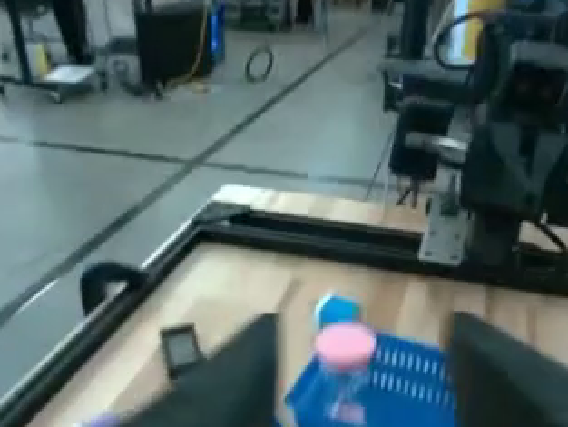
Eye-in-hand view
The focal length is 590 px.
### Which sits closer to the camera, the surface at column 224, row 264 or the surface at column 69, row 93, in this frame?
surface at column 224, row 264

### the surface at column 329, row 160 further from lens than the surface at column 62, row 315
True or false?
true

### What's the depth to the surface at column 28, row 324? (Unit: feet) Number only.
6.6

### Not the pixel distance, the real one: how far is the surface at column 28, row 324 from the surface at column 249, row 162? (Unit: feet) Number only.
5.3

### How far are the surface at column 329, row 160 and the surface at column 62, row 315 from each other? (Unit: feet) Number only.
5.7

